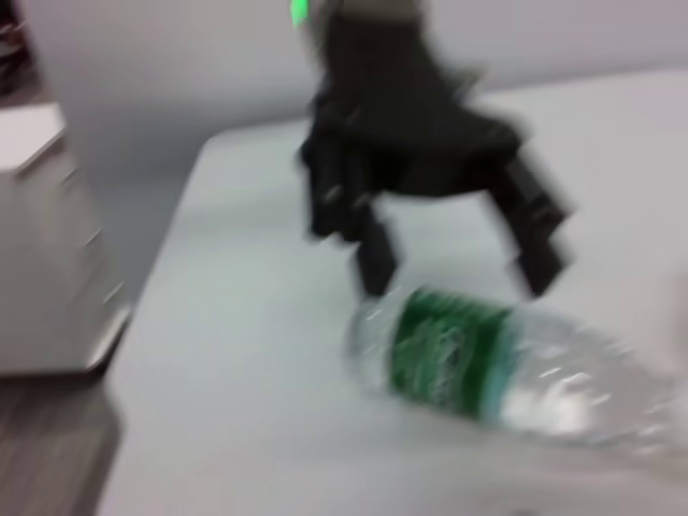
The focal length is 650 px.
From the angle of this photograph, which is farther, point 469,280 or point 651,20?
point 651,20

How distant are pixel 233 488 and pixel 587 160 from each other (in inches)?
16.48

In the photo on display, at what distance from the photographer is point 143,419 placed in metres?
0.38

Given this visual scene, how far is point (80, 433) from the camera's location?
4.879 ft

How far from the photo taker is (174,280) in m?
0.50

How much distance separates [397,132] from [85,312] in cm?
143.4

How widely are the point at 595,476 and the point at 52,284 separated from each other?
138.2 centimetres

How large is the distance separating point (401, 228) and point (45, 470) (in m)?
1.23

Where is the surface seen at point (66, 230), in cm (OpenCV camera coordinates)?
(-63.6, -6.5, 146.8)

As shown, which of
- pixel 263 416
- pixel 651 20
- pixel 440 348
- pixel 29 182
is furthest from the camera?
pixel 29 182

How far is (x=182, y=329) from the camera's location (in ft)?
1.47

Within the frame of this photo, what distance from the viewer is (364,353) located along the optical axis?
34.7 cm

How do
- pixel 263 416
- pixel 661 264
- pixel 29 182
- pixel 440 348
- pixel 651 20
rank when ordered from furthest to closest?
pixel 29 182 → pixel 651 20 → pixel 661 264 → pixel 263 416 → pixel 440 348

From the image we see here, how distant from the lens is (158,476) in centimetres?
34.5

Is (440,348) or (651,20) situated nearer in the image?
(440,348)

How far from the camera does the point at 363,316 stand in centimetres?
34.9

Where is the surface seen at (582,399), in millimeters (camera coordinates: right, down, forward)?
(108, 65, 306)

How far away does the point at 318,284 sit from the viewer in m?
0.47

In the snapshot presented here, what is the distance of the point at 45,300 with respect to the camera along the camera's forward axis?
4.871 feet

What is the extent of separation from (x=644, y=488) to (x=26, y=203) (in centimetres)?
132.0

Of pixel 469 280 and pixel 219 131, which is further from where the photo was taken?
pixel 219 131

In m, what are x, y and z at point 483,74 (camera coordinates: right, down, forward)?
(0.152, -0.213, 0.754)

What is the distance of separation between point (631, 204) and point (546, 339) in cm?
24.6
